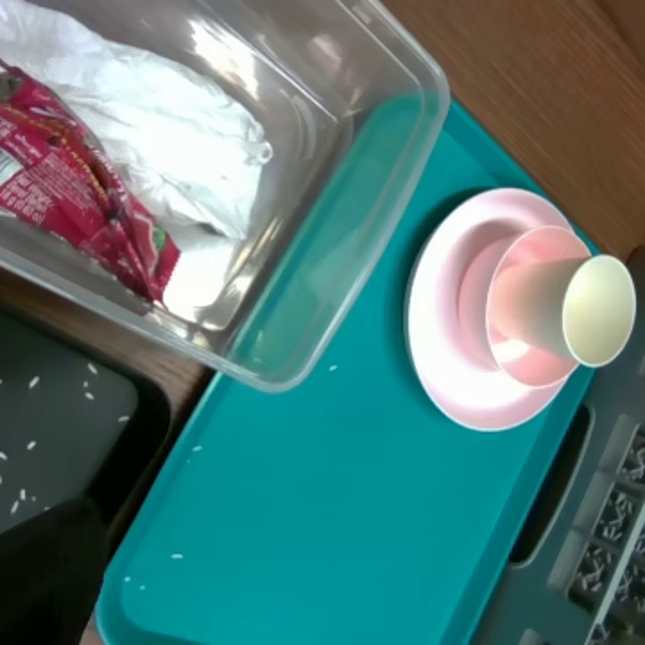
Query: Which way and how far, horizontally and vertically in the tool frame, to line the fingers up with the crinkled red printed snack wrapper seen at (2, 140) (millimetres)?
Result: Move 160 mm left and 35 mm up.
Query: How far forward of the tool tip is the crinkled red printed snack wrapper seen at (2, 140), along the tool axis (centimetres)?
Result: 17.9 cm along the approach axis.
